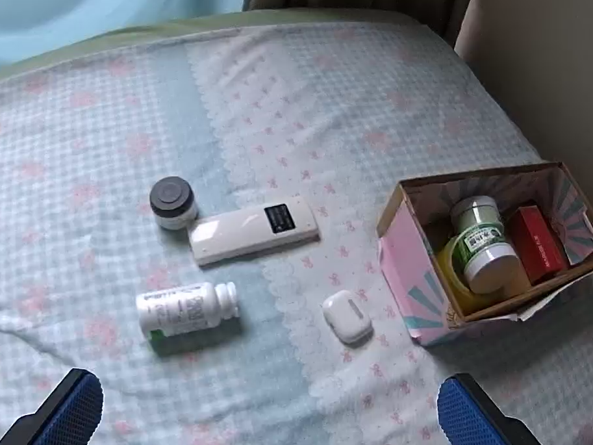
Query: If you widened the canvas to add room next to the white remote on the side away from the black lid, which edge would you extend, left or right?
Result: right
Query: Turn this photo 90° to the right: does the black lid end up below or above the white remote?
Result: above
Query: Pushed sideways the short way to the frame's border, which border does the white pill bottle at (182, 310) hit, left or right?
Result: left
